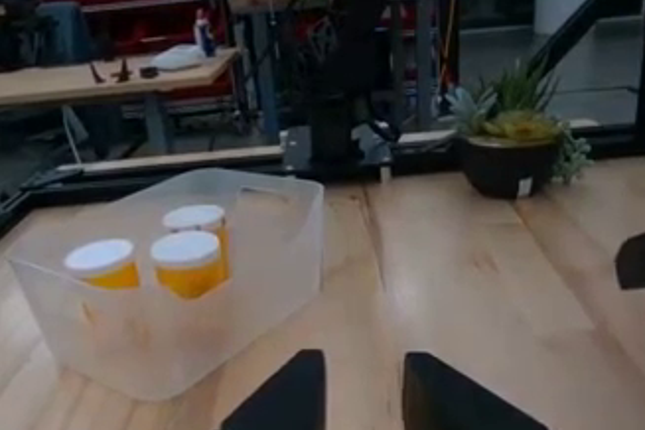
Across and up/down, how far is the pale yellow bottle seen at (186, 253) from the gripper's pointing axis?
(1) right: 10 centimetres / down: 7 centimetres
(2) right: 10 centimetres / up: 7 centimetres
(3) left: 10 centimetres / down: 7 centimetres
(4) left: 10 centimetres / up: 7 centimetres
(3) left: 10 centimetres / down: 7 centimetres
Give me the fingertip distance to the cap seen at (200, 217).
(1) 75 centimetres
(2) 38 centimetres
(2) 38 centimetres
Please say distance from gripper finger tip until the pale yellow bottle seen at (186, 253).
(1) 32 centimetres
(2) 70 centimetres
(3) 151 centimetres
(1) 32 centimetres
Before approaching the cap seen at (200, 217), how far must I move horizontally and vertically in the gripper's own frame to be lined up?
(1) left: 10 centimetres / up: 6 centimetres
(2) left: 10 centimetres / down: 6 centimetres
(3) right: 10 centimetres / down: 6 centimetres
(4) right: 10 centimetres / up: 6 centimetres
(2) left: 10 centimetres / down: 6 centimetres
